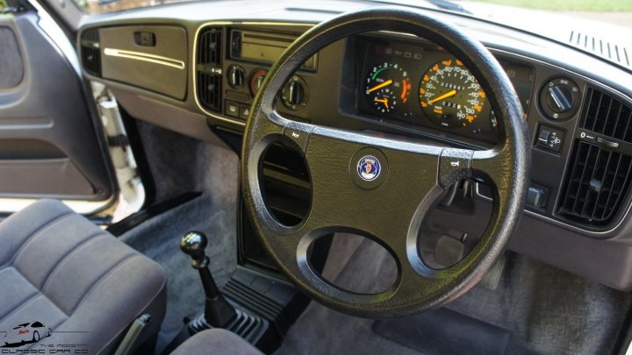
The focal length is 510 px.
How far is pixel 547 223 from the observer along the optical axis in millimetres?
1123

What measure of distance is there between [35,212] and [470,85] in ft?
3.86

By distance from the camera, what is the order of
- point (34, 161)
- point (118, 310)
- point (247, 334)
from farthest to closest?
point (34, 161)
point (247, 334)
point (118, 310)

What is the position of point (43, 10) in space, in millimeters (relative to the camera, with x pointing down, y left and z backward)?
(-624, 1014, -1911)

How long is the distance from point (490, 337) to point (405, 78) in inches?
35.1

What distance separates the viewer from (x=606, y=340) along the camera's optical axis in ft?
4.64

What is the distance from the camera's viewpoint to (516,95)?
79cm

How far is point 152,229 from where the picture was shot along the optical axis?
2002mm

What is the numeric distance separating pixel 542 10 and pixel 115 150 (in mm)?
1661

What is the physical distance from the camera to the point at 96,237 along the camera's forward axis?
135 centimetres

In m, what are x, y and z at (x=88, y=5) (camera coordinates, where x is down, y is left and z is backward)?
(-0.67, 0.88, -2.00)

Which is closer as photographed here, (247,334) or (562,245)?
(562,245)

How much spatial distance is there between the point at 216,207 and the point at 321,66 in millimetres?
1121

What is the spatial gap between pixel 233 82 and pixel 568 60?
0.85 m

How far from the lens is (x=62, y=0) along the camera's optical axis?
190cm

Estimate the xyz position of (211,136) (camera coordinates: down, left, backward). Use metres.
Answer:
(-0.13, 0.34, -1.68)

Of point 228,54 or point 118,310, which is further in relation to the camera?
point 228,54

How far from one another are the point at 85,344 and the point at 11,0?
4.54ft

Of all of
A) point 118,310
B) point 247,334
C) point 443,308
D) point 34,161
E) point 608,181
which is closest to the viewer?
point 608,181

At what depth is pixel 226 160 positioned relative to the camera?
211cm

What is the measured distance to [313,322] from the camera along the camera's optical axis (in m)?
1.61

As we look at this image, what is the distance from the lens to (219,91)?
1.49 meters
